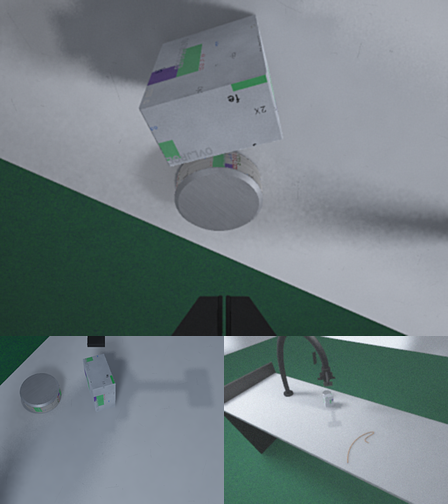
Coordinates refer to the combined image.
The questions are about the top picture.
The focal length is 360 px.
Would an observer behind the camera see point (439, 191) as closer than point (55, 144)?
No

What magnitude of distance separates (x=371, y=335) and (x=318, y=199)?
8.116 feet

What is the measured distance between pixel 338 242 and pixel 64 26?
0.362m

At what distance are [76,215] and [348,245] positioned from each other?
148.8cm

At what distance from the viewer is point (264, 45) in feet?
0.900

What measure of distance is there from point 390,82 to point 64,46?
10.38 inches

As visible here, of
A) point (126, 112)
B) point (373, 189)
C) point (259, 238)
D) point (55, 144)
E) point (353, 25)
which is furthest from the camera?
point (259, 238)

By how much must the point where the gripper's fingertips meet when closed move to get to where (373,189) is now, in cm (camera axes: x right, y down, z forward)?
(15.6, -2.0, 25.7)

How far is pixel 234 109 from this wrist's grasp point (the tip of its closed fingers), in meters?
0.113

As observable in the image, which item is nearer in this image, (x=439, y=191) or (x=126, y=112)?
(x=126, y=112)

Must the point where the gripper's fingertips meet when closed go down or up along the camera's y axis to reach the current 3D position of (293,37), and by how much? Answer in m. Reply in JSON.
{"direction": "up", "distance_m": 0.142}

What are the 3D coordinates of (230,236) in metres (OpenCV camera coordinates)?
(0.008, 0.082, 0.423)

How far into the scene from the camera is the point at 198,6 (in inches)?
10.11

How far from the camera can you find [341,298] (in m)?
0.508

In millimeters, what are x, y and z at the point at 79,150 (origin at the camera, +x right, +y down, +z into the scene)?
(-139, -17, 341)

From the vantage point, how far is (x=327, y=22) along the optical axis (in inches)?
10.36

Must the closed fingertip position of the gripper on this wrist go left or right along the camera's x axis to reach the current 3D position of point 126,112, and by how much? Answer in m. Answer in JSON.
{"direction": "left", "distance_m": 0.086}

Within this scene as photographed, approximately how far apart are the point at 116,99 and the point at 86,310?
2.277 m

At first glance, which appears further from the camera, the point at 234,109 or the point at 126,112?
the point at 126,112

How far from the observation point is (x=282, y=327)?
2344 millimetres

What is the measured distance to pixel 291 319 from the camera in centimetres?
226.8

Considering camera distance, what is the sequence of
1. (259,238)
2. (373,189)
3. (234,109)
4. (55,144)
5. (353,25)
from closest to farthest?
(234,109), (353,25), (55,144), (373,189), (259,238)

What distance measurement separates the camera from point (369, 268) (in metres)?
0.461

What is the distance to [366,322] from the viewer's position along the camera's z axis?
2290mm

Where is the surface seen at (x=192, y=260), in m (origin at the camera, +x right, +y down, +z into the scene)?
(-0.169, 0.487, 1.875)

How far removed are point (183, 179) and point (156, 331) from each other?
238.3 cm

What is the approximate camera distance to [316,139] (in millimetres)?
331
